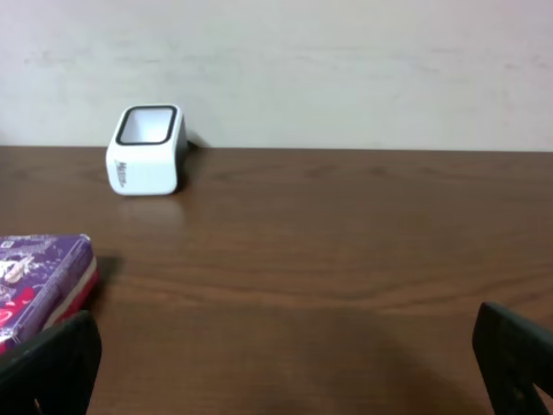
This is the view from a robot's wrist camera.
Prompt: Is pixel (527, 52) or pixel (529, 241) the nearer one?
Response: Pixel (529, 241).

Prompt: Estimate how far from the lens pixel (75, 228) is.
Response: 43.1 centimeters.

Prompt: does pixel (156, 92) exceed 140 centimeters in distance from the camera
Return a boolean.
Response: False

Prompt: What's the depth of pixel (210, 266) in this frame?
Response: 37.1 centimeters.

